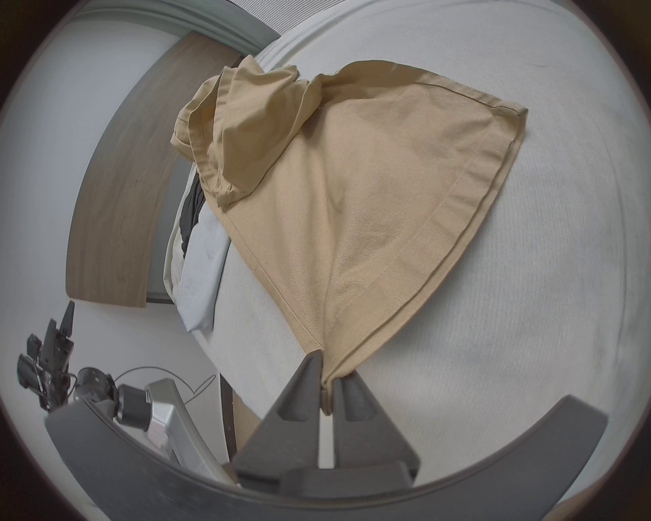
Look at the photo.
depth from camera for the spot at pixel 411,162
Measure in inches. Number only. 3.8
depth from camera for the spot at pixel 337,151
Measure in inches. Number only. 4.9
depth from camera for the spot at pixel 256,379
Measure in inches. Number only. 7.4
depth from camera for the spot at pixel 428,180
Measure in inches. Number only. 3.6
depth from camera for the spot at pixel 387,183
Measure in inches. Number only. 4.0
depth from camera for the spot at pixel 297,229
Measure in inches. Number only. 5.3
